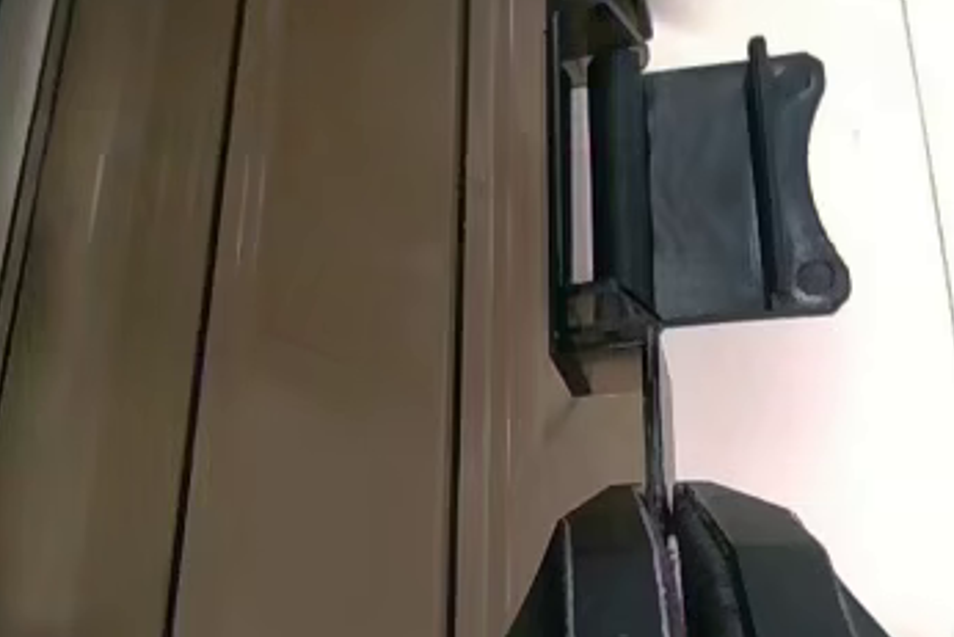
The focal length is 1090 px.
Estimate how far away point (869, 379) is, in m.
0.244
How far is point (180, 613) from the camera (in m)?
0.143
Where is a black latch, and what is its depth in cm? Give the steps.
Location: (707, 230)
Edges: (552, 179), (806, 170)
Size in the image = √((806 − 552)² + (179 − 170)²) = 254 px
True size ≈ 2.9 cm
Depth = focal length × true size / size in the image = 1090 × 2.9 / 254 = 12.4 cm
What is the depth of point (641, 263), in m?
0.121
